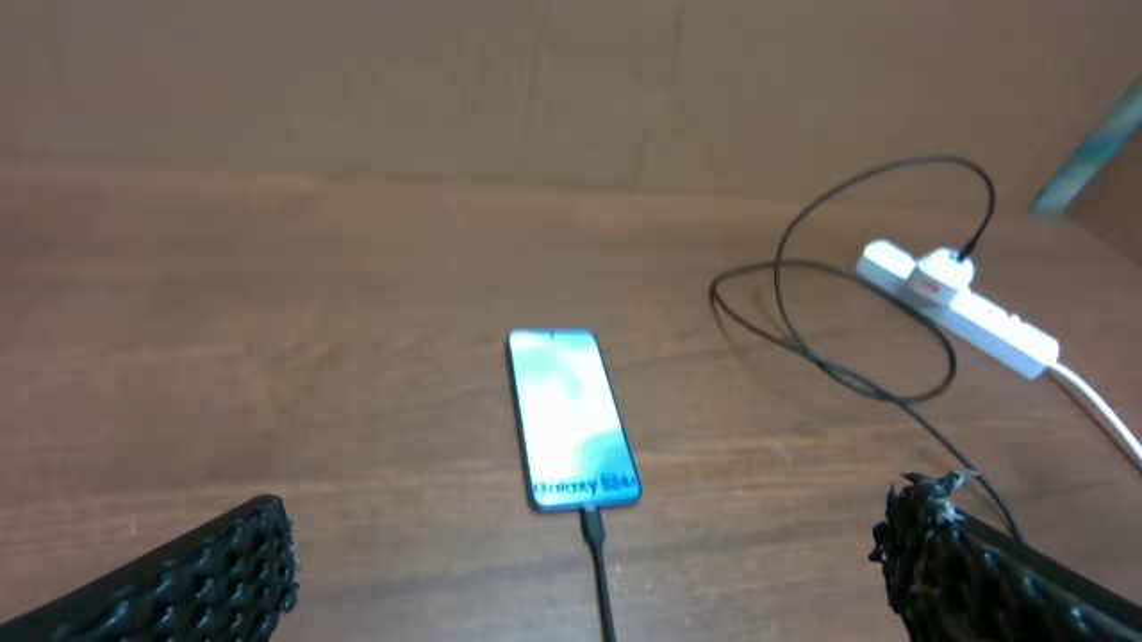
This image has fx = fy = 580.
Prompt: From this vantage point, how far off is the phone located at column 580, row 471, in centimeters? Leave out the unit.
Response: 38.8

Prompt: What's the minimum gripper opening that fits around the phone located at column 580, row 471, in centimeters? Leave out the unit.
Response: 7.5

